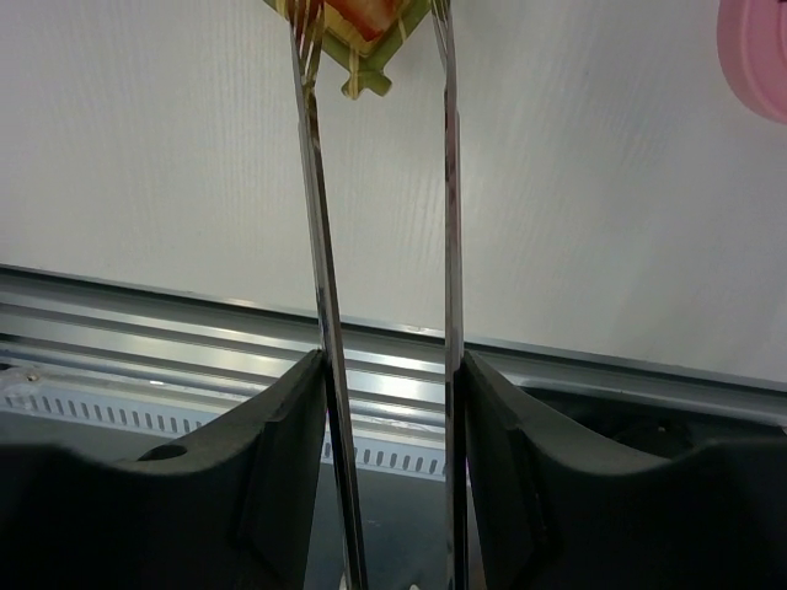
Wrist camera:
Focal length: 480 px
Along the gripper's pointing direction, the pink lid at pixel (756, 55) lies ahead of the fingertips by 142 millimetres.
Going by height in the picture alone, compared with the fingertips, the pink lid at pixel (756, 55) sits higher.
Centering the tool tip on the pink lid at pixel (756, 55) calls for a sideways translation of 165 millimetres to the right.
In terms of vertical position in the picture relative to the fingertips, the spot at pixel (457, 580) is further down.
